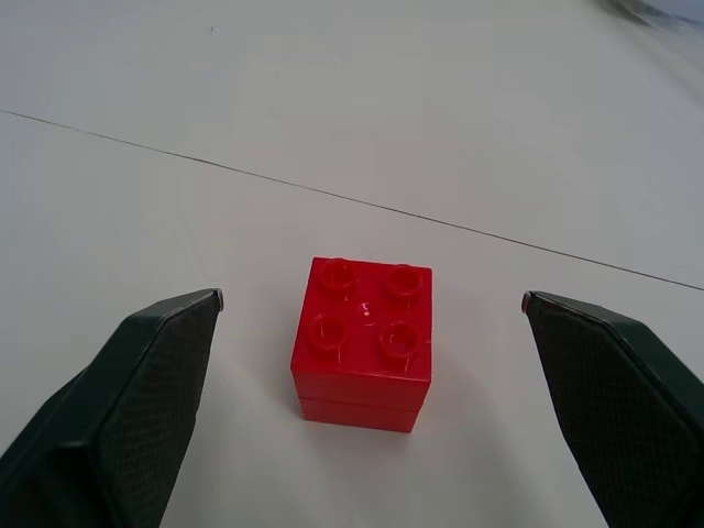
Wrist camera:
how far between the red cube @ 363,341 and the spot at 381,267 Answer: 2.1 cm
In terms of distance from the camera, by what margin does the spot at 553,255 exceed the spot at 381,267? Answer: 4.7 cm
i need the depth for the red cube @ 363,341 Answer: 10.1 cm
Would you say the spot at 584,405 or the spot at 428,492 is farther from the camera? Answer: the spot at 428,492
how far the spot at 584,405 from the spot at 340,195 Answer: 12.8 cm
